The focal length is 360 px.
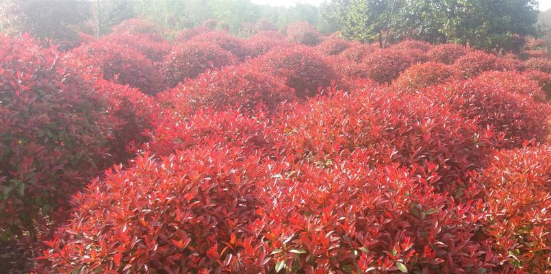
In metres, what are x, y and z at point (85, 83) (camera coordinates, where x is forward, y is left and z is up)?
(3.91, 2.05, 0.58)

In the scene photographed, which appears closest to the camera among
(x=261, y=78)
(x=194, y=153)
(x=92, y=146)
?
(x=194, y=153)

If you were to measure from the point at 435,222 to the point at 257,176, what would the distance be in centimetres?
133

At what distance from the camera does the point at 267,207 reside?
2.40 metres

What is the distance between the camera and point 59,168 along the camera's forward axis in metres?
3.29

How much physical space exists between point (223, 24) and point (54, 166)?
28209mm

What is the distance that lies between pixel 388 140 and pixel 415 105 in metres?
0.91

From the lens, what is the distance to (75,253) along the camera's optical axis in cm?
240

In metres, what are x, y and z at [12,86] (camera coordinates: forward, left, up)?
(3.27, 2.38, 0.46)

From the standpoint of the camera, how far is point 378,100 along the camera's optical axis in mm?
3926

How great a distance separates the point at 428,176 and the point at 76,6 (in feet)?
56.8

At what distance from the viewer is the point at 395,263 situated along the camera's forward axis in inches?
83.1

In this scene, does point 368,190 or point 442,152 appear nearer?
point 368,190

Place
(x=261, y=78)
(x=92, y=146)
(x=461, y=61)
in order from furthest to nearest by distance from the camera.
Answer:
(x=461, y=61)
(x=261, y=78)
(x=92, y=146)

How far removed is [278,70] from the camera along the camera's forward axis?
311 inches

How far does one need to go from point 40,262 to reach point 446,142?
156 inches

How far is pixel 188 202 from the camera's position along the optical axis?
2.40m

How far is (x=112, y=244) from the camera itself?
7.18ft

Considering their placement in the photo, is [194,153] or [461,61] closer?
[194,153]

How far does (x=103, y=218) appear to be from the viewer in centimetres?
242

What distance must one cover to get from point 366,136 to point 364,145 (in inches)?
3.5

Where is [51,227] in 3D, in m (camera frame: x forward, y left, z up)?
(3.27, 2.02, -0.82)
